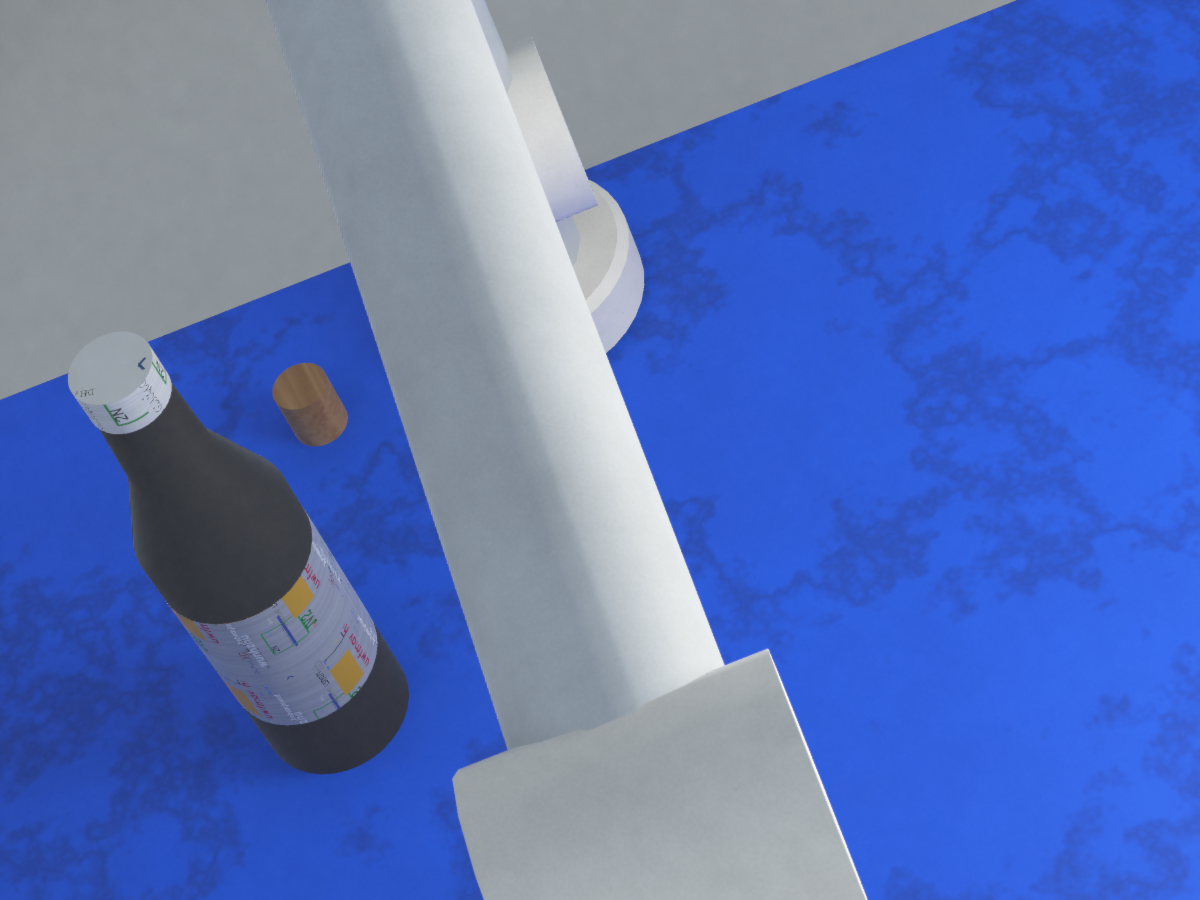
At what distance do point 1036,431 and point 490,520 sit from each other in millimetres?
462

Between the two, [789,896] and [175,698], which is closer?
[789,896]

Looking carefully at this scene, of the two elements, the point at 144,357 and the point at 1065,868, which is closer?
the point at 144,357

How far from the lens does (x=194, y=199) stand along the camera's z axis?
224.3cm

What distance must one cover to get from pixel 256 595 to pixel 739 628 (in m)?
0.198

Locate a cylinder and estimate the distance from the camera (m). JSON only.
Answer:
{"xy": [310, 404], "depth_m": 1.166}

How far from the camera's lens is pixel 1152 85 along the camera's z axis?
1.184 metres

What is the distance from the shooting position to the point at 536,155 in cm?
109.1

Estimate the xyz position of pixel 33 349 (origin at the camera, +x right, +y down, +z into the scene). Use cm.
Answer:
(-44.5, -7.9, 219.4)

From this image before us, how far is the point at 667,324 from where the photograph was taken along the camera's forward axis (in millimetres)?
1177

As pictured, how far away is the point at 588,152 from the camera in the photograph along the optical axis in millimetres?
2162

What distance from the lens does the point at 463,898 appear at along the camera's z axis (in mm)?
1046

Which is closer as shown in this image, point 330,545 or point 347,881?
point 347,881

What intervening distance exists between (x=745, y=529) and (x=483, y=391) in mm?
421

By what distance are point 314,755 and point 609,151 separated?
113.8 cm

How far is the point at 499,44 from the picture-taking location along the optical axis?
3.567 ft

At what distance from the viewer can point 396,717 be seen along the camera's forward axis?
1.092 m

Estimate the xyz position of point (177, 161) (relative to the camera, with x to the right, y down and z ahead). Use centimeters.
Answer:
(-34.3, -23.4, 227.2)
